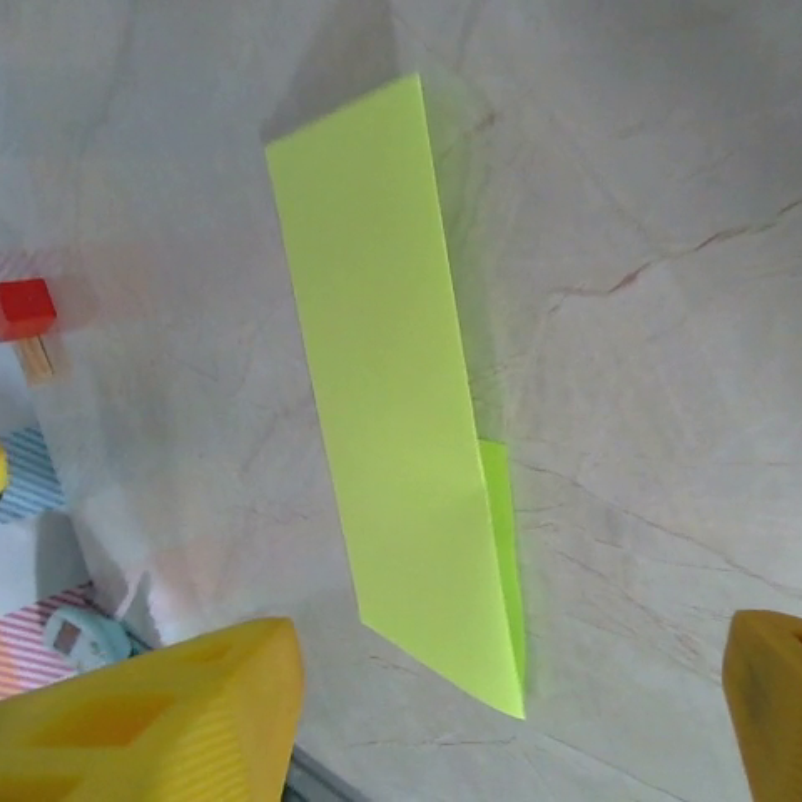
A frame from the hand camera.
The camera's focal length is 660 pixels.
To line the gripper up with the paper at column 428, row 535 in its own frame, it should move 1.1 in to the left and 2.7 in down.
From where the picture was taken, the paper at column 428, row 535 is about 9.0 in away.
